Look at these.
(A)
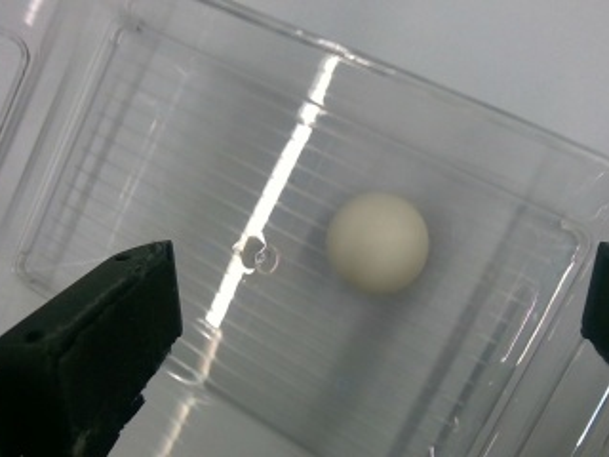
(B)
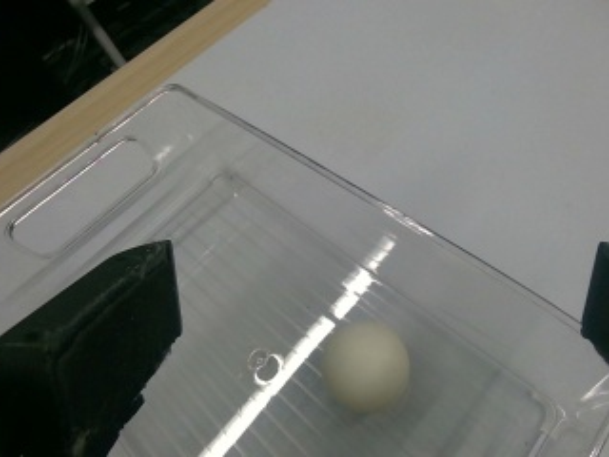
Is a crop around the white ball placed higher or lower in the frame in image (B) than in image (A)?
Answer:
lower
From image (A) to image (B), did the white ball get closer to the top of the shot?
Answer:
no
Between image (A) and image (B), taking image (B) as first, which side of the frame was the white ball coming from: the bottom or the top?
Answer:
the bottom
